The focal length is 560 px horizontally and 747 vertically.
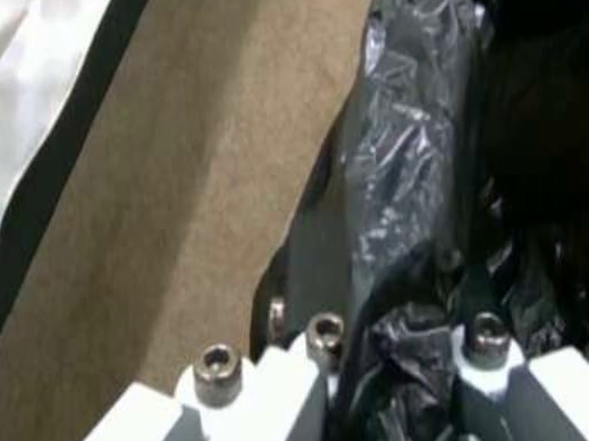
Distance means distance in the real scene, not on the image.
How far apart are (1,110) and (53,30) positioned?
0.034m

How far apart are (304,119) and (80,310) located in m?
0.279

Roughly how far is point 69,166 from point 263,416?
0.329m

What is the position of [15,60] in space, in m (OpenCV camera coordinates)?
(-0.099, -0.043, 0.200)

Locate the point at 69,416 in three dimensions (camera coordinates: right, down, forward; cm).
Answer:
(-19.7, 13.0, 50.2)

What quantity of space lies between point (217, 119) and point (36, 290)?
22.5cm

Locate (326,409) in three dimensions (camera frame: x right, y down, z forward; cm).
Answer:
(0.6, 2.4, 9.5)

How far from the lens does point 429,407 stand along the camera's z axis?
0.094 m

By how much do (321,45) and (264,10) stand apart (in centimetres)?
8.0

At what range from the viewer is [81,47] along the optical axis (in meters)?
0.242

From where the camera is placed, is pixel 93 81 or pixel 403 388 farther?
pixel 93 81

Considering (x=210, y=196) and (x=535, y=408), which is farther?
(x=210, y=196)

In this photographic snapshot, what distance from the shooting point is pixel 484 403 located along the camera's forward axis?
9.5cm

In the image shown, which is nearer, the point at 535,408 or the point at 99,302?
the point at 535,408

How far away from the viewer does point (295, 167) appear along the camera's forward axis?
0.608m

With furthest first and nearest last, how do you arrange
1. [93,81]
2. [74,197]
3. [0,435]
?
[74,197], [0,435], [93,81]

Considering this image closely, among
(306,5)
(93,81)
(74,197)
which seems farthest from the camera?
(306,5)

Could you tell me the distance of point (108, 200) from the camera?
581mm

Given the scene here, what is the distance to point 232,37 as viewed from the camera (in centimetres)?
67.0

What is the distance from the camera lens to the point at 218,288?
552mm

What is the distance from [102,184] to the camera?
1.927 feet

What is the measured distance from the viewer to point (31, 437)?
1.622 feet

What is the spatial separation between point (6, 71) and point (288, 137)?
1.436ft
